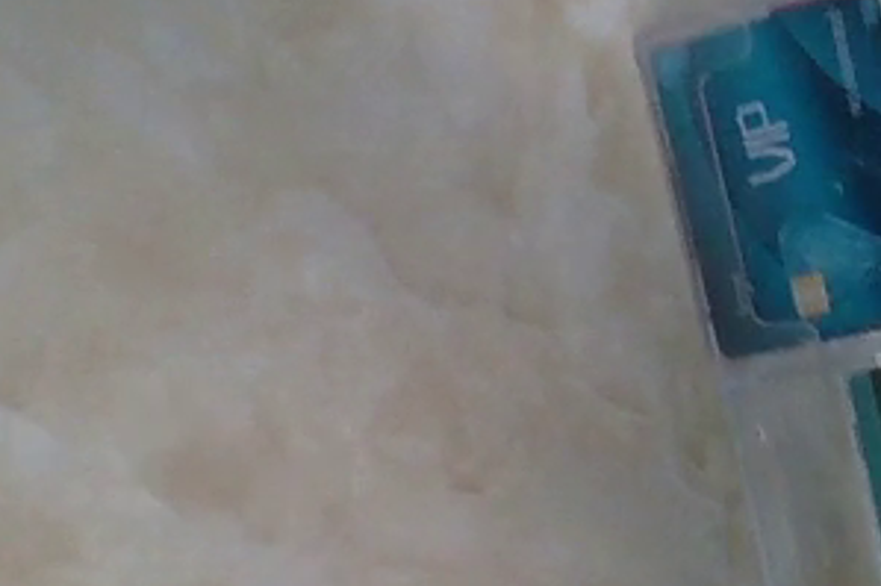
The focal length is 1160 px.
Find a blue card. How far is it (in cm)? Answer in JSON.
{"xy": [782, 110], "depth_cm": 30.3}
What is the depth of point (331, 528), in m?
0.241
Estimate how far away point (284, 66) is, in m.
0.242
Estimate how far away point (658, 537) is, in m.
0.306
